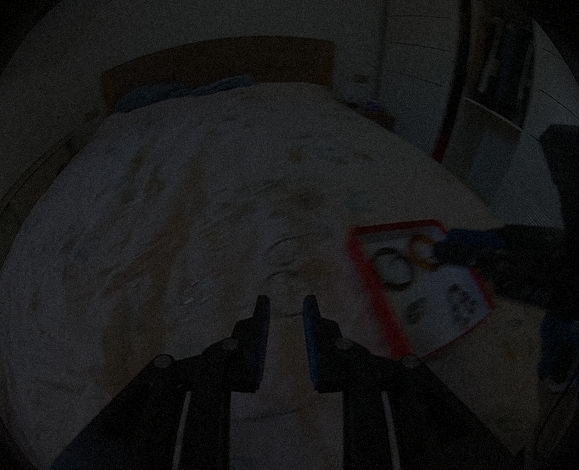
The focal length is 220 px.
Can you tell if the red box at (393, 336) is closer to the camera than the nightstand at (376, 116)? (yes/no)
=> yes
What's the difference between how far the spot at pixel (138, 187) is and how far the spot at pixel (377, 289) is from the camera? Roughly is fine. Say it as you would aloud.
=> nineteen centimetres
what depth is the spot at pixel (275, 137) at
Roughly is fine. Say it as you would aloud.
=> sixty-four centimetres
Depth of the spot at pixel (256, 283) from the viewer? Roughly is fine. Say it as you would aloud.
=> thirty centimetres
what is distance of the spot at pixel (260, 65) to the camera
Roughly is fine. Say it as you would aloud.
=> one hundred twenty-six centimetres
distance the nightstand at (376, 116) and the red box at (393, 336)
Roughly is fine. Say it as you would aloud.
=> one hundred eighty-two centimetres
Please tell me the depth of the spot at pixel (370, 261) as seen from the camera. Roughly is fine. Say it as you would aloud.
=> thirty-two centimetres
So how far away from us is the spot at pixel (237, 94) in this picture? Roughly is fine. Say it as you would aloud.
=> one hundred three centimetres
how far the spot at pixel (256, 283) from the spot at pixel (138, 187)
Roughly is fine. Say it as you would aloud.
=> forty centimetres
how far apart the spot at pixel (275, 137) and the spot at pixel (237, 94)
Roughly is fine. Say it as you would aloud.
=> sixty-nine centimetres
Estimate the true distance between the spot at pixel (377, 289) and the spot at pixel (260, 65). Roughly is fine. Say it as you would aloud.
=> one hundred seventy-four centimetres
